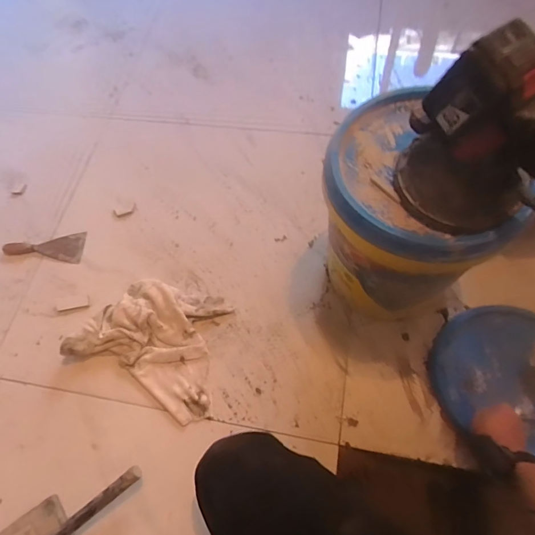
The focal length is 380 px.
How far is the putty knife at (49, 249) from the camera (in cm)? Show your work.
Opposite edges: (2, 251), (86, 238)
True size across the line of sight ≈ 22.2 cm
Size in the image = √((86 - 2)² + (251 - 238)²) = 85 px
Distance = focal length · true size / size in the image = 380 · 22.2 / 85 = 99.2 cm
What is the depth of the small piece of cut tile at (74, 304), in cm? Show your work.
Opposite edges: (55, 306), (89, 299)
True size across the line of sight ≈ 8.5 cm
Size in the image = √((89 - 55)² + (306 - 299)²) = 35 px
Distance = focal length · true size / size in the image = 380 · 8.5 / 35 = 92.3 cm
